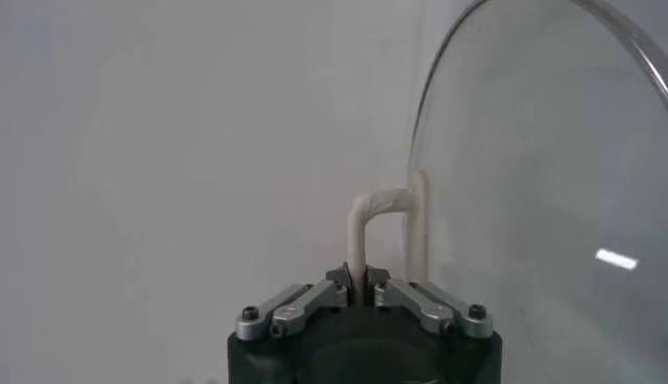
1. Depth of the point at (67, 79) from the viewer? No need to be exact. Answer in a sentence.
The camera depth at the point at (67, 79) is 51 centimetres.
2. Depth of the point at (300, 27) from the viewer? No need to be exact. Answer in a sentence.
The camera depth at the point at (300, 27) is 53 centimetres.
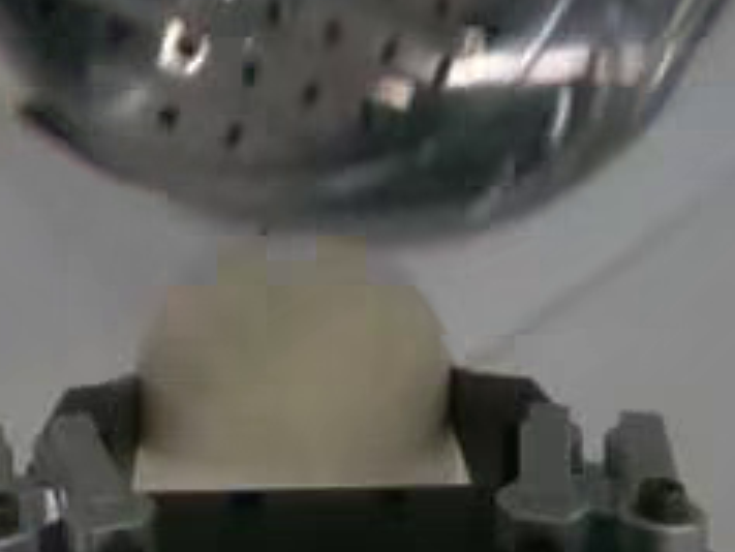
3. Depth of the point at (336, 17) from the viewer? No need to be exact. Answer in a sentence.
The camera depth at the point at (336, 17) is 36 centimetres.
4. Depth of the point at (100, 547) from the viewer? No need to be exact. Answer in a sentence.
The camera depth at the point at (100, 547) is 15 centimetres.
